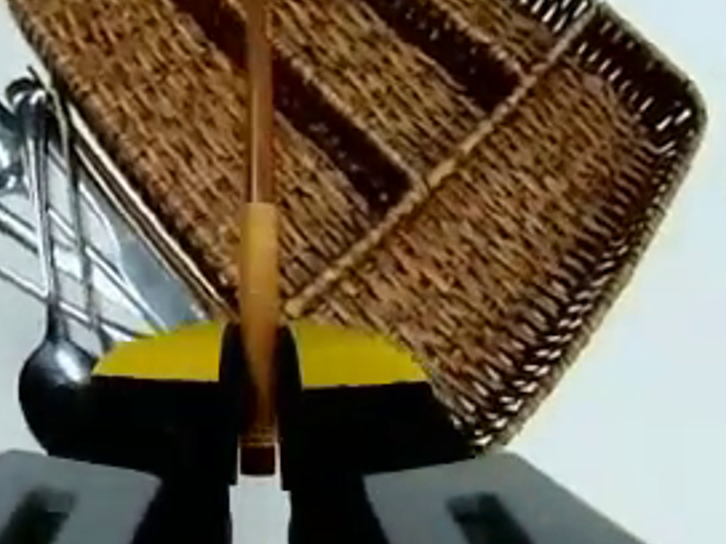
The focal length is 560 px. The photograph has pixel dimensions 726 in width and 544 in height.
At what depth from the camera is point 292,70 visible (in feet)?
0.801

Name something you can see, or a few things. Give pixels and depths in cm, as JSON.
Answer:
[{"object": "basket", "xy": [620, 188], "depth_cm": 30.5}]

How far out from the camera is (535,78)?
25.8 cm

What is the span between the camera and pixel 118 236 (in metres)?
0.249

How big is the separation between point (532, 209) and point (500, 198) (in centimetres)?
1.9

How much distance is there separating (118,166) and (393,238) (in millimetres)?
135

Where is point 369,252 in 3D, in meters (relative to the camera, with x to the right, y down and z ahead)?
(0.003, -0.008, 0.235)

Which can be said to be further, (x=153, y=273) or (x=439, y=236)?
(x=439, y=236)

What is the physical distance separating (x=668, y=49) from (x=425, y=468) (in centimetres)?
39.2

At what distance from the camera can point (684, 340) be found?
294mm

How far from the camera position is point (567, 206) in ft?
0.968

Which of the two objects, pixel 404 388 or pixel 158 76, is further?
pixel 158 76

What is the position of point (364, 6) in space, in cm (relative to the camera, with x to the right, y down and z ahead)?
(0.4, -15.2, 30.2)

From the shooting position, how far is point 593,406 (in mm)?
275

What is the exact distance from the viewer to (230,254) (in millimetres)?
253

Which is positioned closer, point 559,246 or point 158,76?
point 158,76

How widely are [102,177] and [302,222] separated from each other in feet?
0.330

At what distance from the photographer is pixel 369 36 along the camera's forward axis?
297 mm
